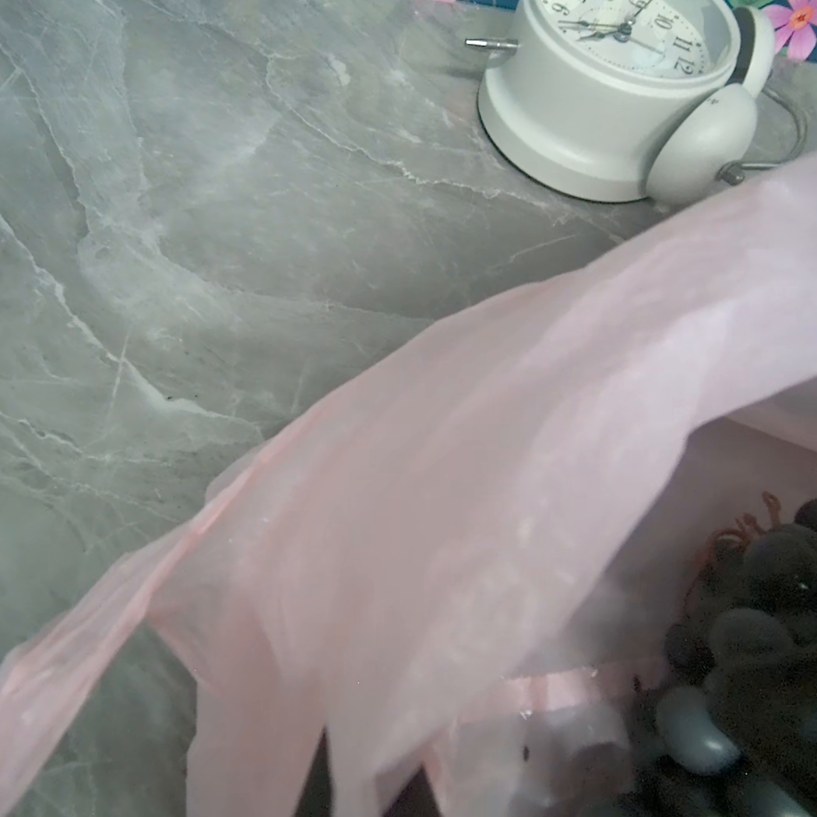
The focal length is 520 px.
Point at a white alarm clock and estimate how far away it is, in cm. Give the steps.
Location: (626, 78)
Edge pixels: (514, 17), (744, 152)
Size in pixels = √((744 - 514)² + (152 - 17)²) = 267 px
Real size ≈ 11.7 cm
Depth = focal length · real size / size in pixels = 520 · 11.7 / 267 = 22.8 cm
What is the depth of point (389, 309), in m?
0.224
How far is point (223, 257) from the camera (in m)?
0.226
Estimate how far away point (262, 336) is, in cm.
21.2
